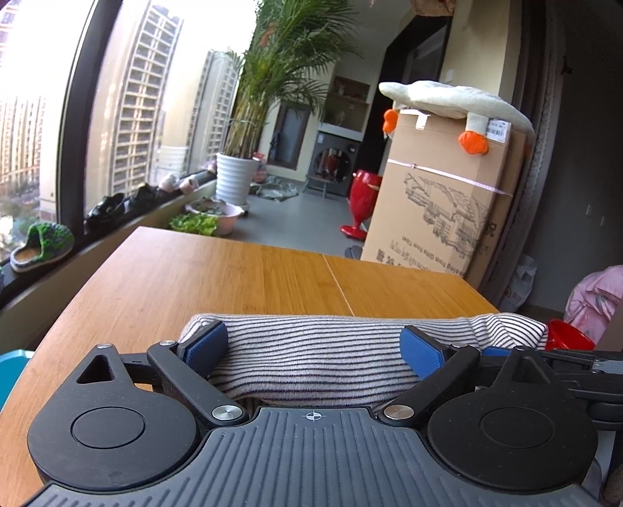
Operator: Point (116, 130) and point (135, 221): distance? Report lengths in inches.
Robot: approx. 16.4 inches
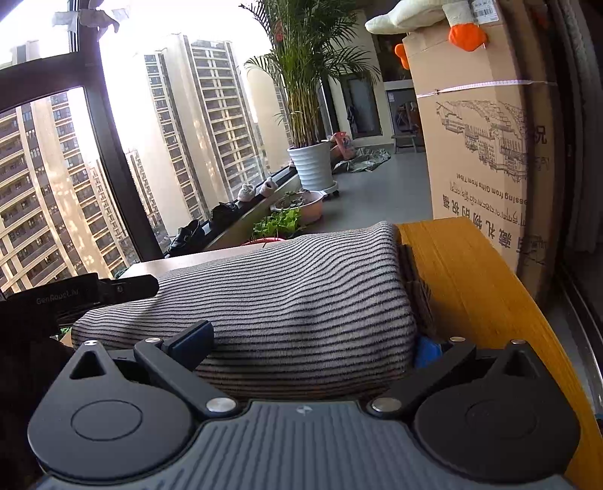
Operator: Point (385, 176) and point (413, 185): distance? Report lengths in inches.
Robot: approx. 15.3 inches
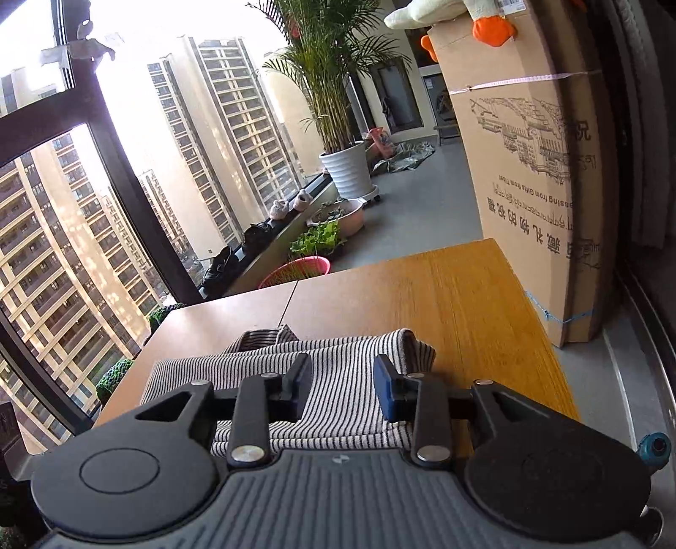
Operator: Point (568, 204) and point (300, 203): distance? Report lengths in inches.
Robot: approx. 62.0 inches
